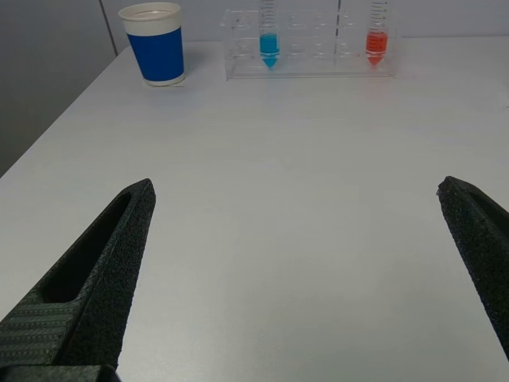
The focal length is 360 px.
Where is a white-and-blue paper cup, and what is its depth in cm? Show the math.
Pixel: (152, 18)
Opposite edges: (132, 46), (182, 42)
Span in pixels = √((182 − 132)² + (46 − 42)²) = 50 px
True span ≈ 6.3 cm
Depth = focal length × true span ÷ span in pixels = 360 × 6.3 ÷ 50 = 45.4 cm
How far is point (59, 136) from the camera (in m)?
0.409
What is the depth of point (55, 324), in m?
0.068
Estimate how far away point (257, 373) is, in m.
0.208
